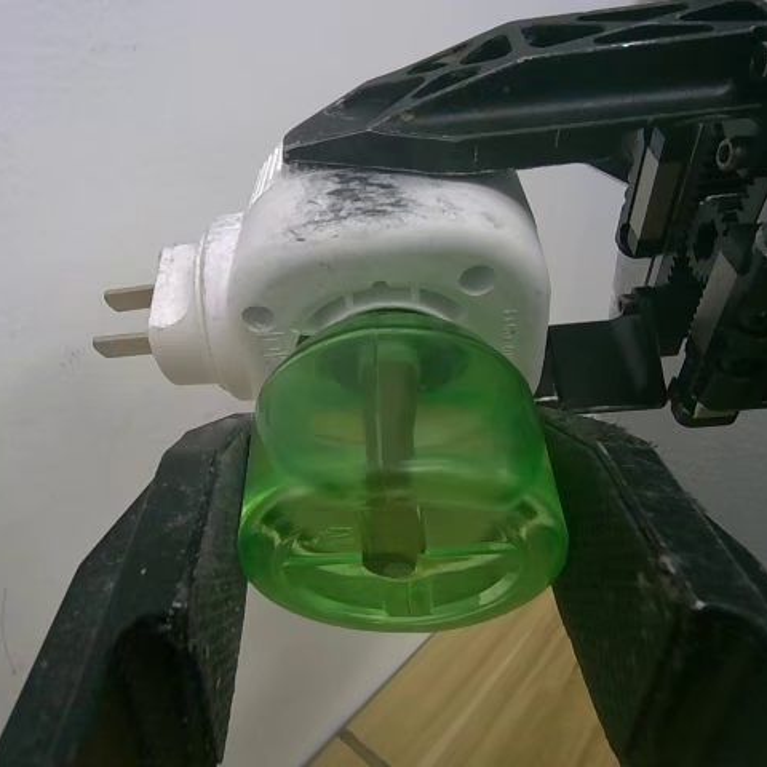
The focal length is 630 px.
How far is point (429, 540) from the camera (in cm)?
7.9
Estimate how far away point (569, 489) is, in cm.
8.1
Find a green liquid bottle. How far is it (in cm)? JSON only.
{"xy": [397, 465], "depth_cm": 7.5}
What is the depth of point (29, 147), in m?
0.19
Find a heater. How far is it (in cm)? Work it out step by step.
Pixel: (379, 254)
Opposite edges: (312, 167), (343, 625)
Size in the image = sqrt((343 - 312)**2 + (625 - 167)**2) = 459 px
True size ~ 6.7 cm
Distance = focal length * true size / size in the image = 630 * 6.7 / 459 = 9.2 cm
